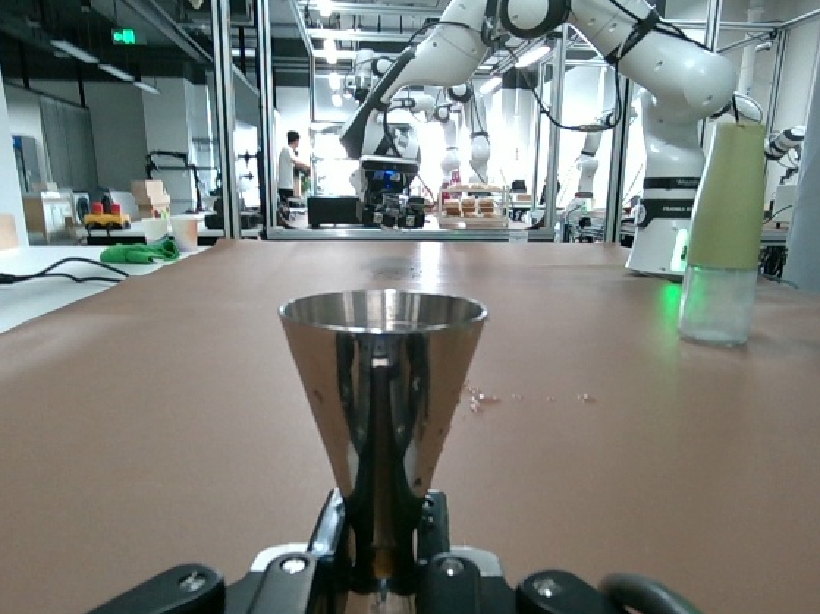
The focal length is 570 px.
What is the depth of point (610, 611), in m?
0.104
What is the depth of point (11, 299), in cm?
85.9
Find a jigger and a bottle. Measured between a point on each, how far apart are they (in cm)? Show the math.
Jigger: pixel (382, 358), depth ≈ 11.4 cm
Bottle: pixel (720, 277), depth ≈ 60.0 cm
Offset in the image plane ≈ 33.1 cm
Depth offset = 60.0 - 11.4 = 48.6 cm
Straight-line distance = √(offset in the image plane² + depth offset²) = √(33.1² + 48.6²) = 58.8 cm
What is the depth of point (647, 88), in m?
1.026
